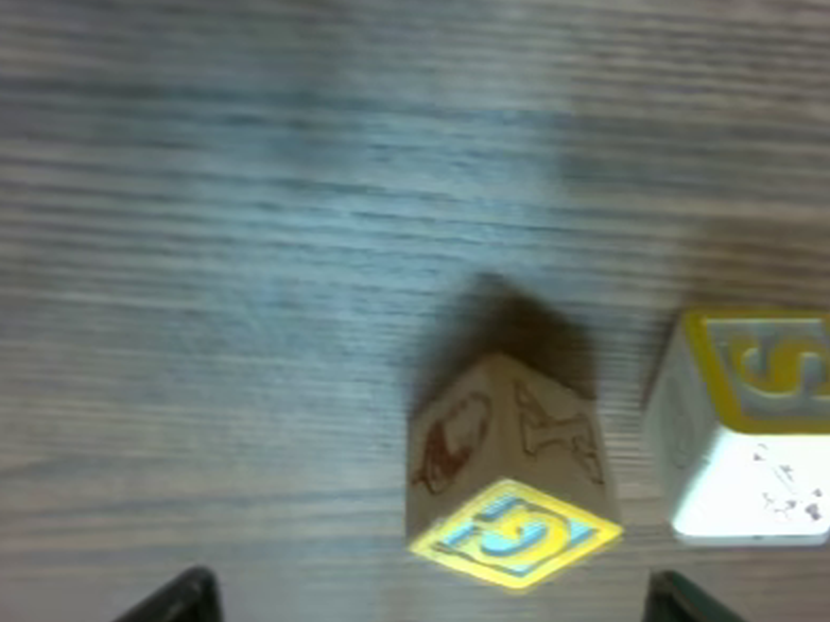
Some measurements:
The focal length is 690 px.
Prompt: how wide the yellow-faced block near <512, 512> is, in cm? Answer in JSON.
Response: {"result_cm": 3.9}

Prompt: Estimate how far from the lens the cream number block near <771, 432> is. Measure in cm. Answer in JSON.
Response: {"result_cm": 10.8}

